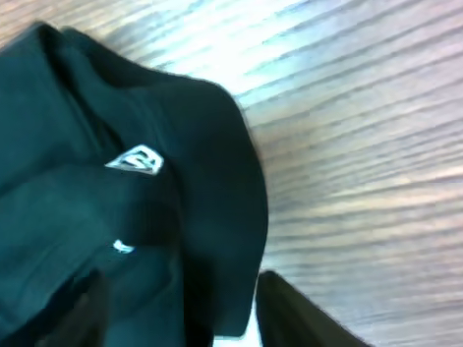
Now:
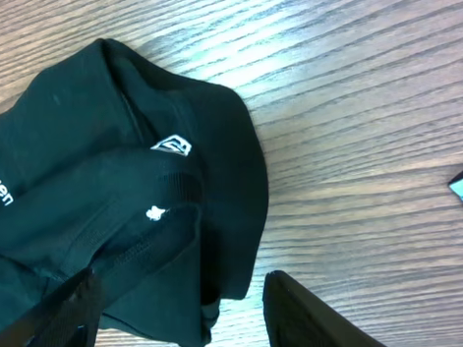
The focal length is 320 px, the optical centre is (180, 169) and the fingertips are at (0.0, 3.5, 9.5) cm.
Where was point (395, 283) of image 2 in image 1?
[429, 318]
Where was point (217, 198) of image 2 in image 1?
[201, 220]
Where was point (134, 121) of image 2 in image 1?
[87, 129]
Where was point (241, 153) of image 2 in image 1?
[233, 163]
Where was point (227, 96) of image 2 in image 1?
[210, 94]
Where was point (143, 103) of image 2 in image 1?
[100, 106]
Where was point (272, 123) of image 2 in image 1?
[270, 124]
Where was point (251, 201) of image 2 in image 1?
[244, 221]
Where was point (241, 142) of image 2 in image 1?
[229, 149]
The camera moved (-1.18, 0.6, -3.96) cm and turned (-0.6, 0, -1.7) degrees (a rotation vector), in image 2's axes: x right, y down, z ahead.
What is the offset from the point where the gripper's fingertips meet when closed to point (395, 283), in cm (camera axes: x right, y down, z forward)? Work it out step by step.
Same point in image 1: (429, 318)
Lens distortion: small
With the camera's turn undone = (429, 318) rotated by (0.6, 0, 1.7) degrees = (423, 321)
Shift in y = 321 - 283 = 38 px
Pixels from centre = 321 - 169 = 152 px
Depth = (focal length × move down - pixels from centre × move ahead) / shift = (320 × 0.6 - 152 × (-3.96)) / 38 = (192 - (-601.92)) / 38 = 793.92 / 38 = 20.9 cm
Right of the camera ≈ 14.2 cm
Down from the camera ≈ 7.6 cm
Offset = (right, down, depth) - fingertips = (14.2, 7.6, 20.9) - (0.0, 3.5, 9.5) = (14.2, 4.1, 11.4) cm
Between the fingers? no
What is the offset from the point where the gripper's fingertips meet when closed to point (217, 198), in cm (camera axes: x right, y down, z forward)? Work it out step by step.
Same point in image 1: (201, 220)
Lens distortion: small
With the camera's turn undone = (201, 220) rotated by (0.6, 0, 1.7) degrees = (199, 217)
Shift in y = 217 - 198 = 19 px
Pixels from centre = 217 - 169 = 48 px
Depth = (focal length × move down - pixels from centre × move ahead) / shift = (320 × 0.6 - 48 × (-3.96)) / 19 = (192 - (-190.08)) / 19 = 382.08 / 19 = 20.1 cm
Right of the camera = (x - centre x) × depth / focal length = (217 - 180) × 20.1 / 320 = 2.3 cm
Down from the camera = (y - centre y) × depth / focal length = (198 - 169) × 20.1 / 320 = 1.8 cm
Offset = (right, down, depth) - fingertips = (2.3, 1.8, 20.1) - (0.0, 3.5, 9.5) = (2.3, -1.7, 10.6) cm
Between the fingers? no
